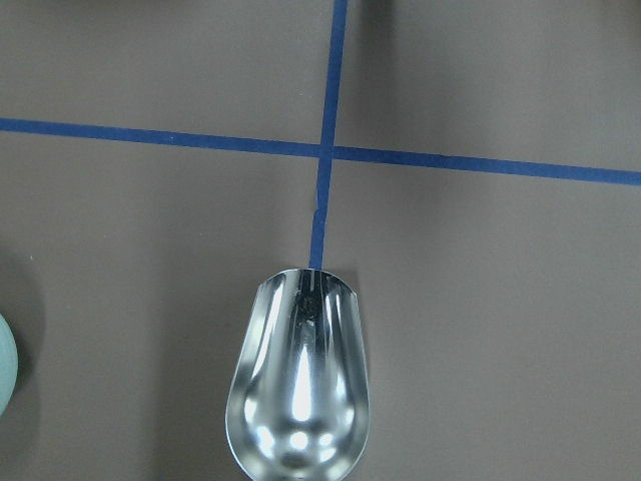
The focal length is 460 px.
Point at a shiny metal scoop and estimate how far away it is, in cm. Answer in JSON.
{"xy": [296, 420], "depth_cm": 32.1}
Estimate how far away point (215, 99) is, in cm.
35.4
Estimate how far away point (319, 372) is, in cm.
32.6
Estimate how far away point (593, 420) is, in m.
0.346
